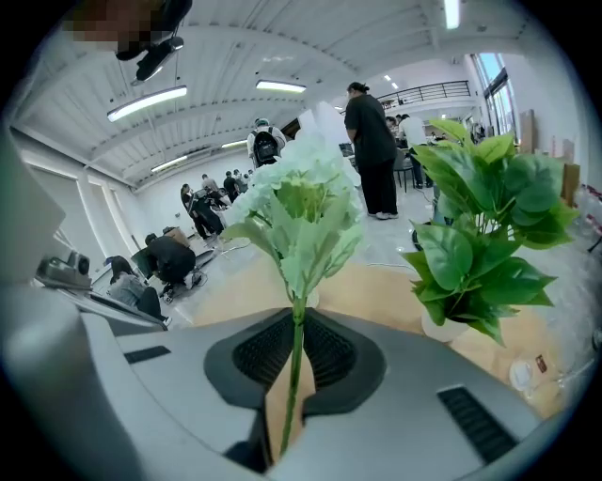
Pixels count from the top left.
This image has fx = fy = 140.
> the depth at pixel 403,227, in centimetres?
129 centimetres.
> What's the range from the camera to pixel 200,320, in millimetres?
383 millimetres.
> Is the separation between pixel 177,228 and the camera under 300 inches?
Yes.
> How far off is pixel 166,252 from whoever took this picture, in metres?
1.28 metres.
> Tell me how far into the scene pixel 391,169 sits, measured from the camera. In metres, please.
1.31 metres.
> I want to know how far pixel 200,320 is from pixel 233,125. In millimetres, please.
5168 millimetres.
